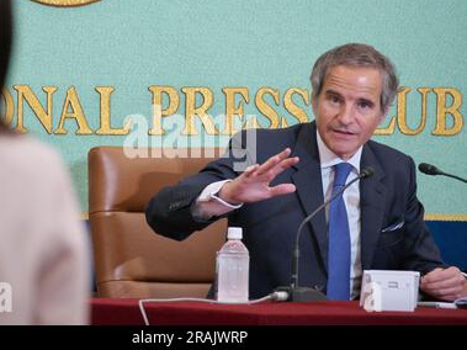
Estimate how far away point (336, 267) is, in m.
5.093
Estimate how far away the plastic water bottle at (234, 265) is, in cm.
555.8
